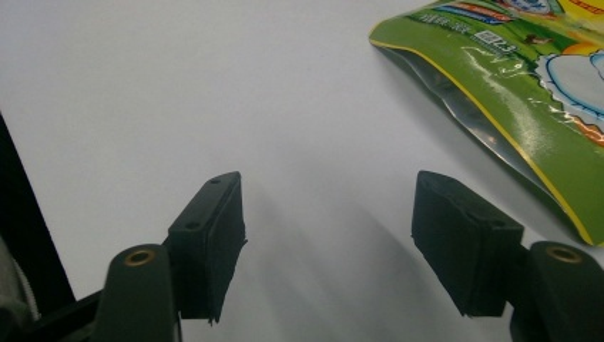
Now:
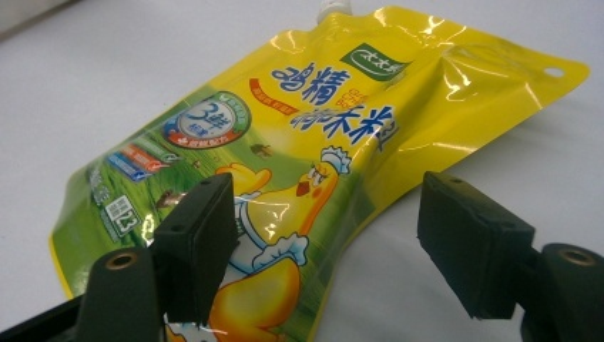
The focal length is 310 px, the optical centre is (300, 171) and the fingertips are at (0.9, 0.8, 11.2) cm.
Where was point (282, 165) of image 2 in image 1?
out of view
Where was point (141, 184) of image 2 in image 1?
[500, 26]
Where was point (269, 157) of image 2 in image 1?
out of view
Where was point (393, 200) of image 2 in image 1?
out of view
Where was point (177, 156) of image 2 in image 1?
[520, 16]
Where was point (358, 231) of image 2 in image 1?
out of view
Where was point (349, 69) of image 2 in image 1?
out of view
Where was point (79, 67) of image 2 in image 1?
out of view
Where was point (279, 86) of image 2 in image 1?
out of view
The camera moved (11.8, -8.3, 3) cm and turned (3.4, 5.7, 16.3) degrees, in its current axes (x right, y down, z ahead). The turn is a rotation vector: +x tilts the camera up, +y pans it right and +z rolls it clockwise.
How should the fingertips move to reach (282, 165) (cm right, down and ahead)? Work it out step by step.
In image 1: out of view, so can't triangulate
Depth by eye ≈ 12.3 cm
Right of the camera = (x - centre x) · depth / focal length = (282 - 300) · 12.3 / 310 = -0.7 cm
Down from the camera = (y - centre y) · depth / focal length = (165 - 171) · 12.3 / 310 = -0.2 cm
From the fingertips = (right, down, depth) - fingertips = (-0.7, -0.2, 12.3) - (0.9, 0.8, 11.2) = (-1.6, -1.0, 1.1) cm
Between the fingers? maybe
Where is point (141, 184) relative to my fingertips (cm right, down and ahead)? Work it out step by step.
In image 1: (500, 26)
Lens distortion: small
With the camera's turn undone = (500, 26) rotated by (-3.4, -5.7, -16.3) degrees = (413, 12)
Parallax in x = 413 - 141 = 272 px
Pixels from centre = 413 - 300 = 113 px
Depth = (focal length · move right - pixels from centre · move ahead) / parallax = (310 · 11.8 - 113 · 3) / 272 = (3658 - 339) / 272 = 3319 / 272 = 12.2 cm
Right of the camera = (x - centre x) · depth / focal length = (141 - 300) · 12.2 / 310 = -6.3 cm
Down from the camera = (y - centre y) · depth / focal length = (184 - 171) · 12.2 / 310 = 0.5 cm
From the fingertips = (right, down, depth) - fingertips = (-6.3, 0.5, 12.2) - (0.9, 0.8, 11.2) = (-7.2, -0.3, 1.0) cm
Between the fingers? no
